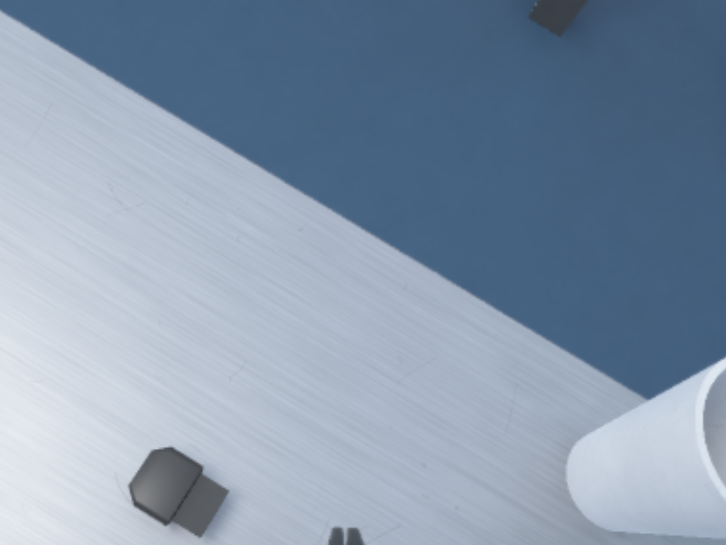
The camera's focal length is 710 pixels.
How far away does the surface at (705, 115) sit from the point where this was shot? No need to be exact.
Answer: From the look of it, the surface at (705, 115) is 1.77 m from the camera.
Is the plug near (176, 490) less than 0.52 m from the camera?
Answer: Yes
Tell me the distance from the camera to the surface at (117, 245). No need to be exact.
Answer: Along the camera's viewing axis, the surface at (117, 245) is 0.32 m out.
the depth at the surface at (56, 396)? No need to be exact.
Answer: Measured from the camera, the surface at (56, 396) is 0.29 m away.
Camera-wise, the surface at (677, 301) or the surface at (579, 364), which is closer?
Answer: Comparing how far the surface at (677, 301) and the surface at (579, 364) are from the camera, the nearer is the surface at (579, 364).
The surface at (572, 194) is how far from the camera? No need to be exact.
Answer: The surface at (572, 194) is at a depth of 1.57 m.
What depth would a depth sensor at the camera report for the surface at (564, 127)? No need to be exact.
Answer: The range from the camera to the surface at (564, 127) is 1.64 m.
